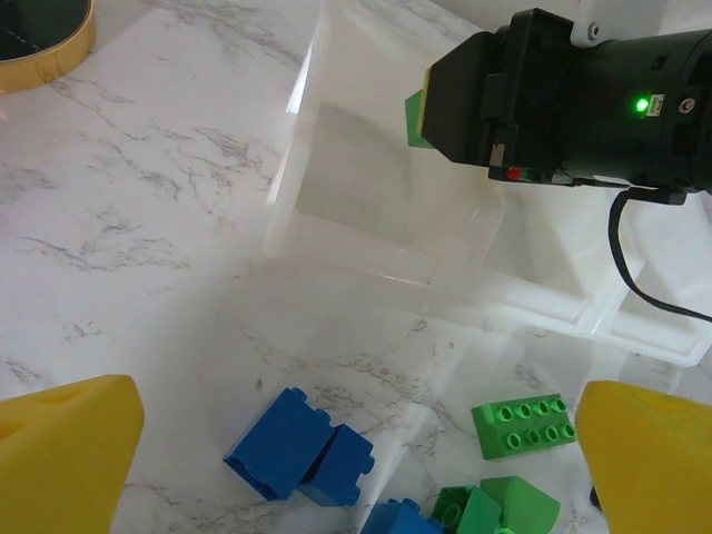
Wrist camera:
The depth of the flat green eight-stud brick located at (x=523, y=425) is 269 millimetres.
The depth of the spot at (x=333, y=337) is 267 millimetres.
The depth of the blue brick located at (x=297, y=447) is 199 millimetres.
